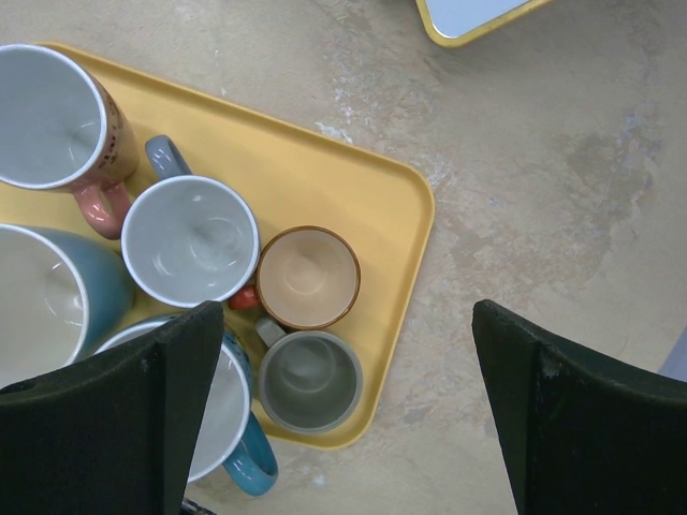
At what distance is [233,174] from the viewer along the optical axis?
303mm

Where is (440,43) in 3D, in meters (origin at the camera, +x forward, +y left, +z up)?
(0.297, -0.064, 0.156)

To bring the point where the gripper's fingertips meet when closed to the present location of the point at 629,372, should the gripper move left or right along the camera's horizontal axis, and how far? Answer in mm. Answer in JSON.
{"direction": "right", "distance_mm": 56}

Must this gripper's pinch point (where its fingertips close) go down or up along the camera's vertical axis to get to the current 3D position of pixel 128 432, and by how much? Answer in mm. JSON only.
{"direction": "down", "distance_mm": 19}

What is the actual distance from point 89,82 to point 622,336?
16.77 inches

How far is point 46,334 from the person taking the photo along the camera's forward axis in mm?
257

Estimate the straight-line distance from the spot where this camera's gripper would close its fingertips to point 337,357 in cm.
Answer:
16.2

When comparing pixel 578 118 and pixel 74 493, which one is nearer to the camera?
pixel 74 493

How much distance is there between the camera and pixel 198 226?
0.254 m

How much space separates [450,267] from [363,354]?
97 mm

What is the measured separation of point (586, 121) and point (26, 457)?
404 mm

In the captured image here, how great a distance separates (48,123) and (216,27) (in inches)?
5.13

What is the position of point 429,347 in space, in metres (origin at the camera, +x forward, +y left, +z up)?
(0.336, -0.063, -0.067)

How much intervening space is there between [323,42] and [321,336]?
0.704 feet

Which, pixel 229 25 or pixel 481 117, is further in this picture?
pixel 481 117

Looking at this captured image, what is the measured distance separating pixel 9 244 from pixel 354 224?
20.7cm

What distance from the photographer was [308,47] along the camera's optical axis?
1.014 ft

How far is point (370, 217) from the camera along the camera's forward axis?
320mm

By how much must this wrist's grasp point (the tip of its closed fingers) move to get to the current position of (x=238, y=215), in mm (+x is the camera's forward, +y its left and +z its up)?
(83, 61, 42)

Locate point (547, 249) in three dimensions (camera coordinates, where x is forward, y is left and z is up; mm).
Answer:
(348, -164, 11)

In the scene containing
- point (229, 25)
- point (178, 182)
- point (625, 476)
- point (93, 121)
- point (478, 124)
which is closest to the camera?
point (625, 476)

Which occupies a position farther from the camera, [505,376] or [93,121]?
[93,121]

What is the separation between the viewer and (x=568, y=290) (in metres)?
0.353

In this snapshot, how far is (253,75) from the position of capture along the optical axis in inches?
11.97

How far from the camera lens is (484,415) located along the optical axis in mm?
347

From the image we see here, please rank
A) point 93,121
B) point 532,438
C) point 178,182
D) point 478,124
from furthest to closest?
point 478,124 > point 93,121 > point 178,182 > point 532,438

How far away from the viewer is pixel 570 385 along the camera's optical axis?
0.084 metres
